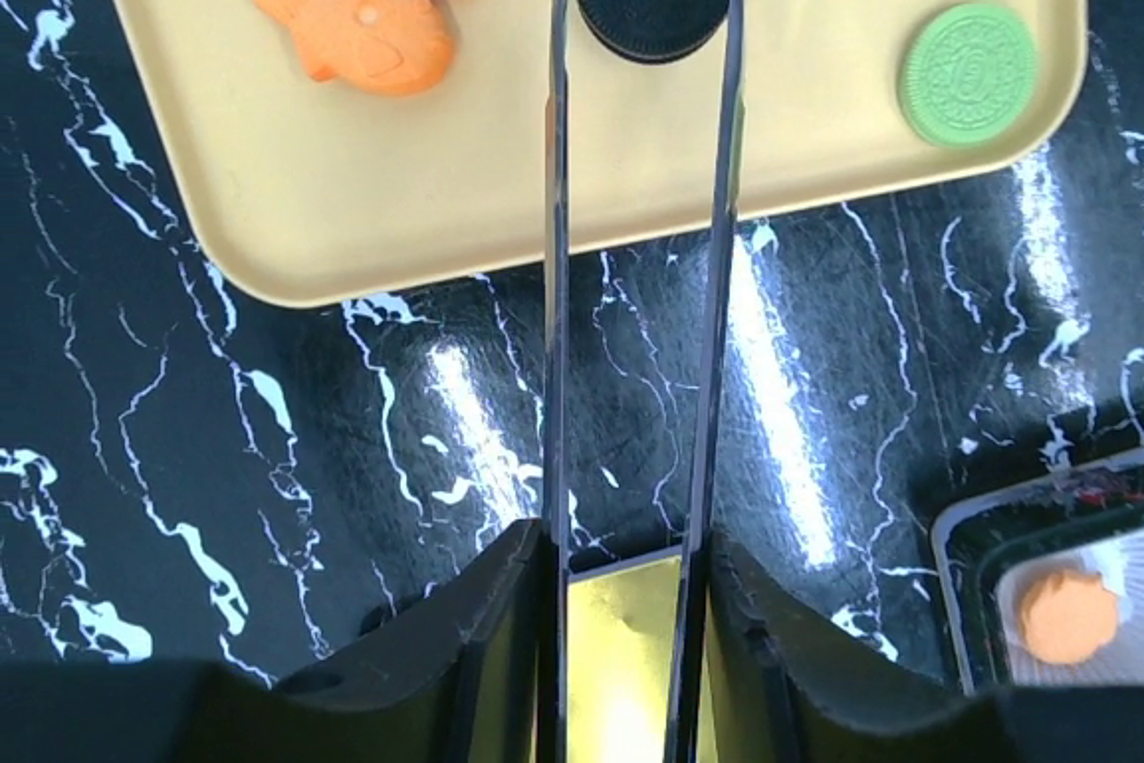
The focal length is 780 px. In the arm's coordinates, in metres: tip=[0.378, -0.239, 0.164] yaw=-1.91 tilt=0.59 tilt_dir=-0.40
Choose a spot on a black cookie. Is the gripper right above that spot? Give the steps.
Black cookie: at (651, 6)
Going straight down, the gripper lands at: (615, 381)
Error right in the picture ~ 0.006 m
Error up in the picture ~ 0.108 m
Picture right, in the arm's axes = (cos(yaw), sin(yaw)) = (cos(-1.91), sin(-1.91)) = (-0.333, -0.943)
Picture up, in the arm's axes = (-sin(yaw), cos(yaw)) = (0.943, -0.333)
Move = error right * picture right + error up * picture up = 0.006 * (-0.333, -0.943) + 0.108 * (0.943, -0.333) = (0.100, -0.042) m
New position = tip + move = (0.378, -0.239) + (0.100, -0.042) = (0.478, -0.281) m
Distance to move = sqrt(0.100**2 + (-0.042)**2) = 0.108 m
Lined up (within 0.02 m)? 0.108 >= 0.02, so no
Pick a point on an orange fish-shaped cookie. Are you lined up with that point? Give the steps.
Orange fish-shaped cookie: at (367, 36)
Going straight down, the gripper lands at: (615, 381)
Error right in the picture ~ -0.080 m
Error up in the picture ~ 0.115 m
Picture right, in the arm's axes = (cos(yaw), sin(yaw)) = (cos(-1.91), sin(-1.91)) = (-0.333, -0.943)
Picture up, in the arm's axes = (-sin(yaw), cos(yaw)) = (0.943, -0.333)
Move = error right * picture right + error up * picture up = -0.080 * (-0.333, -0.943) + 0.115 * (0.943, -0.333) = (0.135, 0.037) m
New position = tip + move = (0.378, -0.239) + (0.135, 0.037) = (0.513, -0.202) m
Distance to move = sqrt(0.135**2 + 0.037**2) = 0.140 m
Lined up (within 0.02 m)? 0.140 >= 0.02, so no
